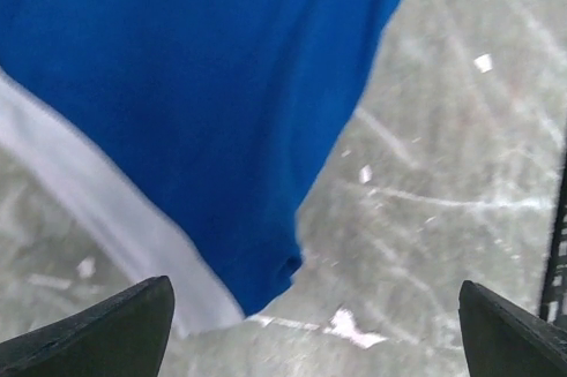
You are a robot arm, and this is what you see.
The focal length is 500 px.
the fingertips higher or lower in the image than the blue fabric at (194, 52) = lower
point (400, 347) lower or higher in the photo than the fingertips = lower
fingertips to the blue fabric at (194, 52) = 13.8cm
